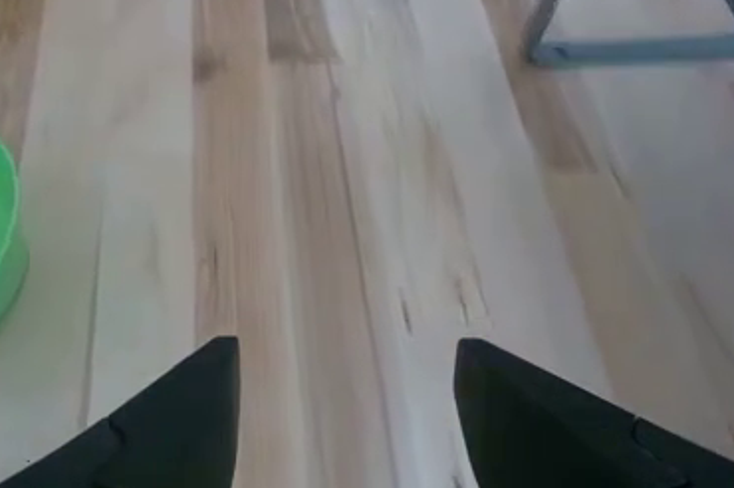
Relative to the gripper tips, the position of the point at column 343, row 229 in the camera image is higher.
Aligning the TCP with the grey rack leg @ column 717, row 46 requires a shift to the right.
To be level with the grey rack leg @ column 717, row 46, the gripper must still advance 0.29 m.
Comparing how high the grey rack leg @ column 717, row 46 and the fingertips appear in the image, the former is higher.
